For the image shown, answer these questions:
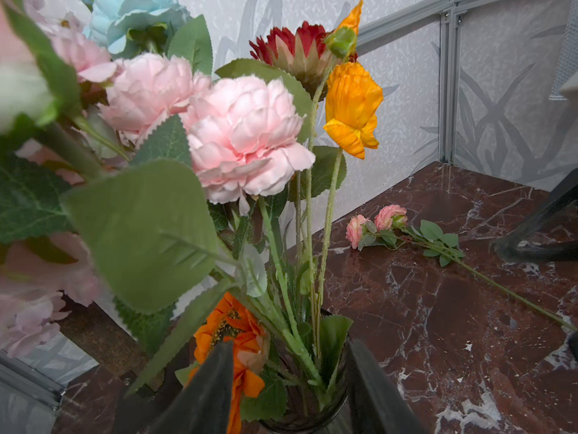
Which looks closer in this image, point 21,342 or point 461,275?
point 21,342

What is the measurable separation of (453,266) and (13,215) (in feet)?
1.86

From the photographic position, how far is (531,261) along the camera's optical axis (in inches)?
7.55

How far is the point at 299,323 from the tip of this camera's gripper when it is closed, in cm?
13.1

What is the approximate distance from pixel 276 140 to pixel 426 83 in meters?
0.74

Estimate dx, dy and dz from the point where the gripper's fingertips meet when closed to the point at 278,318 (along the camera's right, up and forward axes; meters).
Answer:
(-0.008, -0.017, 0.077)

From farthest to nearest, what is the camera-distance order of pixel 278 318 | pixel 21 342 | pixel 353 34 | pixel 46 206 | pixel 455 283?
pixel 455 283, pixel 21 342, pixel 278 318, pixel 353 34, pixel 46 206

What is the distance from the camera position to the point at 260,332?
16.5 cm

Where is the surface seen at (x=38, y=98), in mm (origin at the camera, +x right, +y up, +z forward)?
(-64, 28, 62)

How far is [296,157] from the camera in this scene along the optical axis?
0.13m

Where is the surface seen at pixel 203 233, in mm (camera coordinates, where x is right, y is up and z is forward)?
(-34, -6, 97)

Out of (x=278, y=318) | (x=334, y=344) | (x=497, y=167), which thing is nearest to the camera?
(x=278, y=318)

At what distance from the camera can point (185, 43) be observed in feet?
0.64

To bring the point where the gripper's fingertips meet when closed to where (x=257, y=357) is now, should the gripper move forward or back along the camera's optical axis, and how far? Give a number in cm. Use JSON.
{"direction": "forward", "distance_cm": 6.9}

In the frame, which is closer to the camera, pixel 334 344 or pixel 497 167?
pixel 334 344

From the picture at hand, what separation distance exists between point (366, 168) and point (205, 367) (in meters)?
0.69

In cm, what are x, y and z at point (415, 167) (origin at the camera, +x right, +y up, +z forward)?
(40.6, 14.9, 77.3)

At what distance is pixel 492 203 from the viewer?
556 mm

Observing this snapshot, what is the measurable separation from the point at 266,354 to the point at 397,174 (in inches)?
28.08

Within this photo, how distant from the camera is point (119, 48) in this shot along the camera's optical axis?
7.69 inches

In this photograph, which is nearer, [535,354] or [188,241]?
[188,241]

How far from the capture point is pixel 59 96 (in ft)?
0.22

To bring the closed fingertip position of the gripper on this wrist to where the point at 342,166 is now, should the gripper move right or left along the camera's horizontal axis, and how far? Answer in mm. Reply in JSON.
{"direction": "right", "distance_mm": 52}

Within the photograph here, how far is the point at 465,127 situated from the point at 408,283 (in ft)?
1.71

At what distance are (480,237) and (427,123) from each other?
0.38m

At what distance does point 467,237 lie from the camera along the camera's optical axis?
20.02 inches

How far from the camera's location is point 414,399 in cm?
33.3
